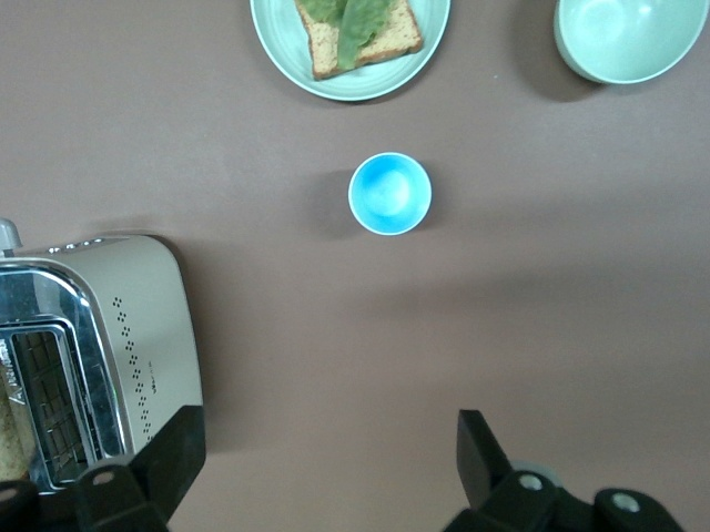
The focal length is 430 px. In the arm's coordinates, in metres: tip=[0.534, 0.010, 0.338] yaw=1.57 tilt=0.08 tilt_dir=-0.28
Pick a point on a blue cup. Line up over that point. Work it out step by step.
Blue cup: at (391, 185)
Going straight down, the gripper lands at: (356, 276)
Error right in the picture ≈ 0.041 m
Error up in the picture ≈ 0.104 m
Picture right, in the arm's axes = (cos(yaw), sin(yaw)) = (cos(1.57), sin(1.57)) = (0.001, 1.000)
Picture up, in the arm's axes = (-sin(yaw), cos(yaw)) = (-1.000, 0.001)
Move = error right * picture right + error up * picture up = 0.041 * (0.001, 1.000) + 0.104 * (-1.000, 0.001) = (-0.104, 0.041) m
Target = tip + move = (0.534, 0.010) + (-0.104, 0.041) = (0.430, 0.051) m
Distance to move = sqrt((-0.104)^2 + 0.041^2) = 0.112 m
Already lined up (within 0.02 m)? 0.112 >= 0.02, so no
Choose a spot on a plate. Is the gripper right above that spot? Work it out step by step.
Plate: at (282, 33)
Going straight down, the gripper lands at: (356, 276)
Error right in the picture ≈ -0.070 m
Error up in the picture ≈ 0.261 m
Picture right, in the arm's axes = (cos(yaw), sin(yaw)) = (cos(1.57), sin(1.57)) = (0.001, 1.000)
Picture up, in the arm's axes = (-sin(yaw), cos(yaw)) = (-1.000, 0.001)
Move = error right * picture right + error up * picture up = -0.070 * (0.001, 1.000) + 0.261 * (-1.000, 0.001) = (-0.261, -0.070) m
Target = tip + move = (0.534, 0.010) + (-0.261, -0.070) = (0.273, -0.060) m
Distance to move = sqrt((-0.261)^2 + (-0.070)^2) = 0.270 m
Lined up (within 0.02 m)? 0.270 >= 0.02, so no
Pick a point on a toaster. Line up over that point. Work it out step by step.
Toaster: at (100, 366)
Going straight down, the gripper lands at: (356, 276)
Error right in the picture ≈ -0.201 m
Error up in the picture ≈ -0.039 m
Picture right, in the arm's axes = (cos(yaw), sin(yaw)) = (cos(1.57), sin(1.57)) = (0.001, 1.000)
Picture up, in the arm's axes = (-sin(yaw), cos(yaw)) = (-1.000, 0.001)
Move = error right * picture right + error up * picture up = -0.201 * (0.001, 1.000) + (-0.039) * (-1.000, 0.001) = (0.039, -0.201) m
Target = tip + move = (0.534, 0.010) + (0.039, -0.201) = (0.573, -0.191) m
Distance to move = sqrt(0.039^2 + (-0.201)^2) = 0.205 m
Already lined up (within 0.02 m)? 0.205 >= 0.02, so no
